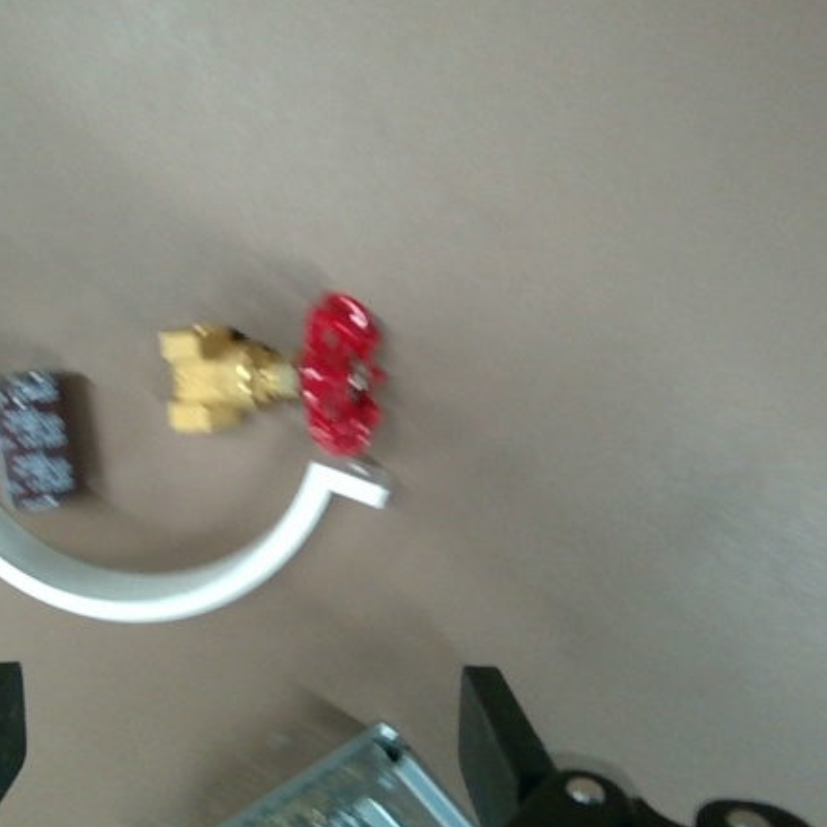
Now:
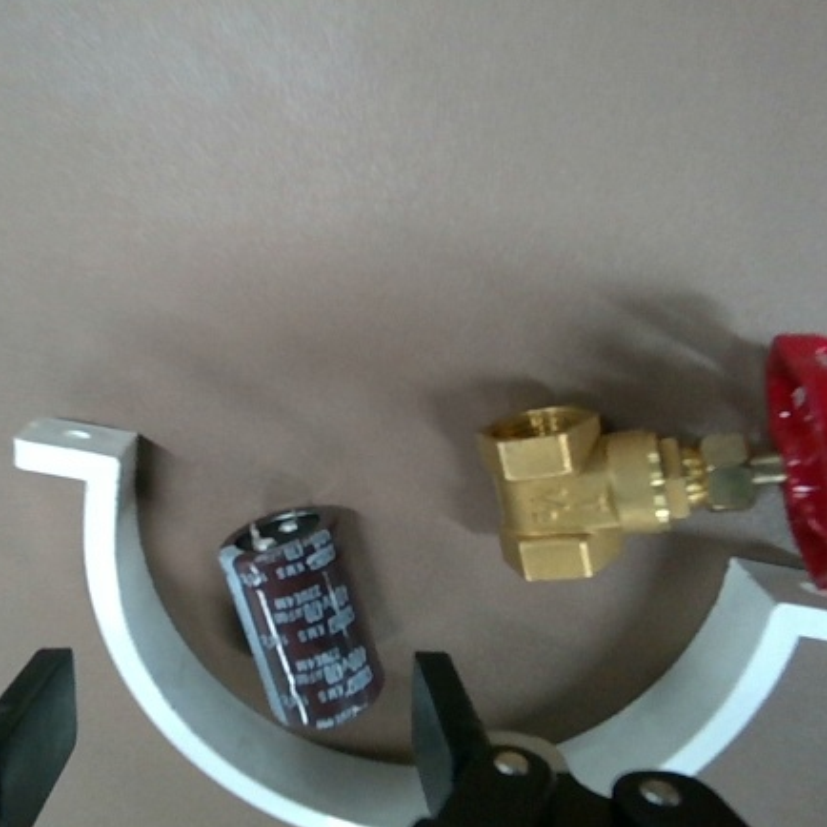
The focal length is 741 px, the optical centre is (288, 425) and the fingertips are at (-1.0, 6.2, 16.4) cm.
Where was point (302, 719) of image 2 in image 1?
[17, 501]
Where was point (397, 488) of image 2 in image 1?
[117, 366]
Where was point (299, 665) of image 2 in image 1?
[16, 459]
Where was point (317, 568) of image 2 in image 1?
[43, 402]
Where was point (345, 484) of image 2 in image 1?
[85, 358]
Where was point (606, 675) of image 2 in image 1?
[239, 519]
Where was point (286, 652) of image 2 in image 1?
[10, 450]
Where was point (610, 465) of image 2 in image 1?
[221, 357]
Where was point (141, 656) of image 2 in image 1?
out of view
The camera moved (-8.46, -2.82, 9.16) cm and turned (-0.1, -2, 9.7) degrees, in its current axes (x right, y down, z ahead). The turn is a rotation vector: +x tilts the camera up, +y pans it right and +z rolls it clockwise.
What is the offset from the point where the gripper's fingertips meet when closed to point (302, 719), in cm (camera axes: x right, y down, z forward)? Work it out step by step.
Same point in image 1: (17, 501)
Lens distortion: small
Without the rotation = (17, 501) rotated by (0.1, 2, -9.7) degrees = (62, 541)
Parallax in x = 62 - 302 = -240 px
Pixels from centre = 62 - 288 = -226 px
Depth = (focal length · move right - pixels from centre · move ahead) / parallax = (741 · (-8.46) - (-226) · 9.16) / (-240) = (-6268.86 - (-2070.16)) / (-240) = -4198.7 / (-240) = 17.5 cm
Right of the camera = (x - centre x) · depth / focal length = (302 - 288) · 17.5 / 741 = 0.3 cm
Down from the camera = (y - centre y) · depth / focal length = (719 - 425) · 17.5 / 741 = 6.9 cm
Offset = (right, down, depth) - fingertips = (0.3, 6.9, 17.5) - (-1.0, 6.2, 16.4) = (1.3, 0.7, 1.1) cm
Is that point where the fingertips would close? maybe
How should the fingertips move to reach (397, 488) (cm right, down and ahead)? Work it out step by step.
Same point in image 1: (117, 366)
Lens distortion: small
Without the rotation = (117, 366) rotated by (0.1, 2, -9.7) degrees = (136, 392)
Parallax in x = 136 - 397 = -261 px
Pixels from centre = 136 - 288 = -152 px
Depth = (focal length · move right - pixels from centre · move ahead) / parallax = (741 · (-8.46) - (-152) · 9.16) / (-261) = (-6268.86 - (-1392.32)) / (-261) = -4876.54 / (-261) = 18.7 cm
Right of the camera = (x - centre x) · depth / focal length = (397 - 288) · 18.7 / 741 = 2.8 cm
Down from the camera = (y - centre y) · depth / focal length = (488 - 425) · 18.7 / 741 = 1.6 cm
Offset = (right, down, depth) - fingertips = (2.8, 1.6, 18.7) - (-1.0, 6.2, 16.4) = (3.8, -4.6, 2.3) cm
Is that point where the fingertips would close? no
